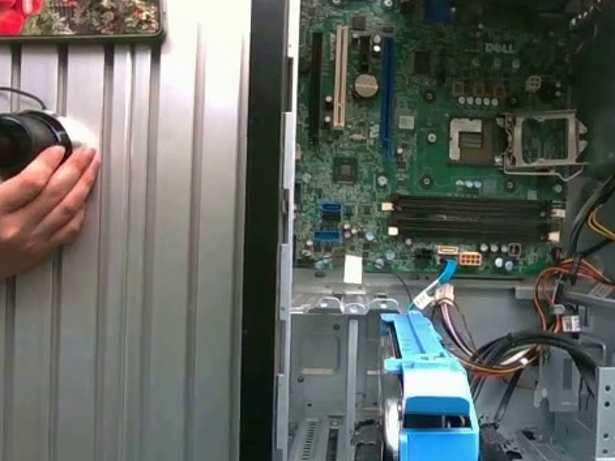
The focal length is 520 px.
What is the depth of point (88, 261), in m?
0.455
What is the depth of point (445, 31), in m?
0.456
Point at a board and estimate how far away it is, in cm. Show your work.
Pixel: (457, 72)
Edges: (425, 271), (437, 24)
Apparent span = √((437 - 425)² + (271 - 24)²) = 247 px
Actual span ≈ 21.8 cm
Depth = focal length × actual span / apparent span = 520 × 21.8 / 247 = 45.9 cm
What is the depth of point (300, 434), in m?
0.423
